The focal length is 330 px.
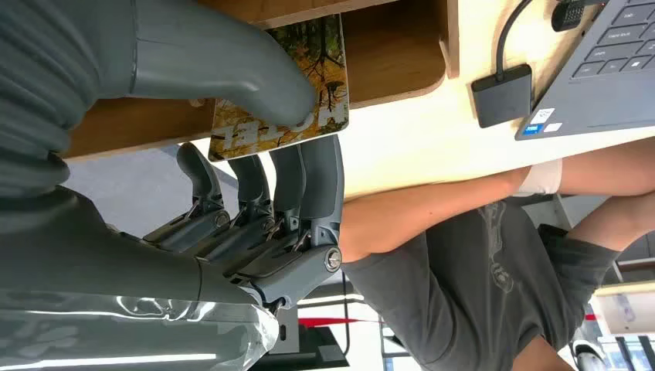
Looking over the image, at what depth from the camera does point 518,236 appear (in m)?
0.621

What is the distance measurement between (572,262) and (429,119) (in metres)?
0.483

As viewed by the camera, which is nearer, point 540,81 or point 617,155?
point 540,81

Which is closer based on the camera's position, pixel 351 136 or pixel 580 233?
pixel 351 136

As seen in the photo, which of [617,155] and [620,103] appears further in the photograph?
[617,155]

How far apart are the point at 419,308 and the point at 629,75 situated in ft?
1.237

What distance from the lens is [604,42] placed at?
0.259 meters

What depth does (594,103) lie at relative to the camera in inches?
12.73

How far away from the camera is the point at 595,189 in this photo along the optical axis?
57.4 cm

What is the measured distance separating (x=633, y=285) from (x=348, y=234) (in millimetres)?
1880

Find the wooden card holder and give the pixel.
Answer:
(387, 55)

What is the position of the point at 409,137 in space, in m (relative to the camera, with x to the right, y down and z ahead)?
(0.096, -0.060, 0.381)

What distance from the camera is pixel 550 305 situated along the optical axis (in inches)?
23.77

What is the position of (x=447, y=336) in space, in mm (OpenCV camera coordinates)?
(193, 234, 527)

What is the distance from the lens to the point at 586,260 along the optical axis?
606 mm

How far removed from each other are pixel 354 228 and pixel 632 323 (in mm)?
2099

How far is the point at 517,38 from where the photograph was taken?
265 millimetres

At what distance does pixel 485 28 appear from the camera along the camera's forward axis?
25.6 centimetres
